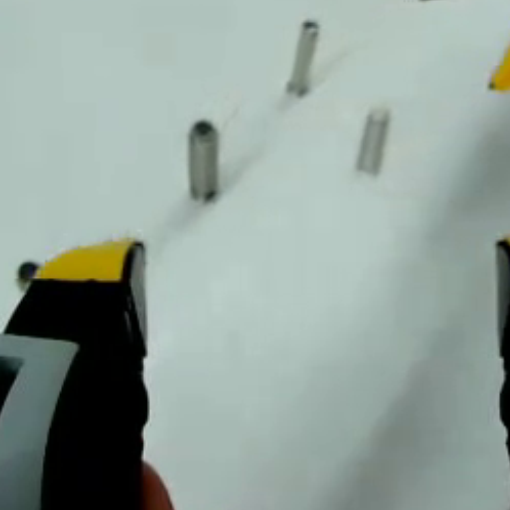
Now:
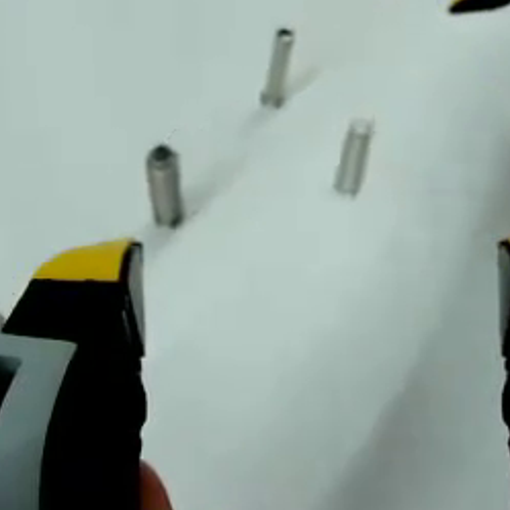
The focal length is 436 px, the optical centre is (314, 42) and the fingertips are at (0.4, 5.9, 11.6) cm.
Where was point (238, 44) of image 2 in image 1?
[263, 37]
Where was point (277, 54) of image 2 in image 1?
[302, 45]
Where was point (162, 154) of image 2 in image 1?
[203, 129]
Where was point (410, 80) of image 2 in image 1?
[425, 72]
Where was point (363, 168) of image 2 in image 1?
[382, 153]
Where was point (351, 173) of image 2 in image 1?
[370, 157]
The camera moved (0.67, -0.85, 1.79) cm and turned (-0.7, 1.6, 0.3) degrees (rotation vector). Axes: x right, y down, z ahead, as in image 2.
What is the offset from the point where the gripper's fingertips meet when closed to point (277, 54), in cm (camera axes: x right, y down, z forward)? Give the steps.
Same point in image 1: (302, 45)
Lens distortion: small
Corrected for the turn = (302, 45) rotated by (0.7, -1.6, -0.3) degrees = (290, 40)
Parallax in y = 40 - 54 = -14 px
Pixels from centre = 40 - 42 = -2 px
Depth = (focal length × move down - pixels from centre × move ahead) / parallax = (436 × (-0.85) - (-2) × 1.79) / (-14) = (-370.6 - (-3.58)) / (-14) = -367.02 / (-14) = 26.2 cm
Right of the camera = (x - centre x) × depth / focal length = (277 - 314) × 26.2 / 436 = -2.2 cm
Down from the camera = (y - centre y) × depth / focal length = (54 - 42) × 26.2 / 436 = 0.7 cm
Offset = (right, down, depth) - fingertips = (-2.2, 0.7, 26.2) - (0.4, 5.9, 11.6) = (-2.6, -5.2, 14.6) cm
If I closed now, would that point be between the fingertips? no
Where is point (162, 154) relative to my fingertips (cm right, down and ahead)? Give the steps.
Same point in image 1: (203, 129)
Lens distortion: too large to triangulate
Estimated depth ≈ 18.1 cm
Right of the camera ≈ -6.7 cm
Down from the camera ≈ 5.0 cm
Offset = (right, down, depth) - fingertips = (-6.7, 5.0, 18.1) - (0.4, 5.9, 11.6) = (-7.1, -0.9, 6.5) cm
If I closed now, would that point be between the fingertips? no
